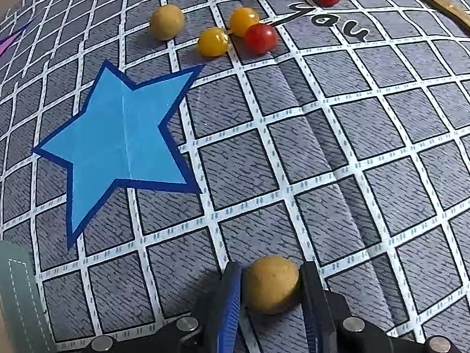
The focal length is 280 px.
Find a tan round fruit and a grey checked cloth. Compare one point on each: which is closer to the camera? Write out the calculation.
Tan round fruit: at (272, 284), depth: about 11.1 cm
Grey checked cloth: at (361, 159), depth: about 14.7 cm
Compare the depths: 11.1 < 14.7
Closer to the camera: tan round fruit
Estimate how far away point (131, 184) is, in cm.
14.3
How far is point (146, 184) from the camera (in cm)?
14.3
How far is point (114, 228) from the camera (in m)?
0.14
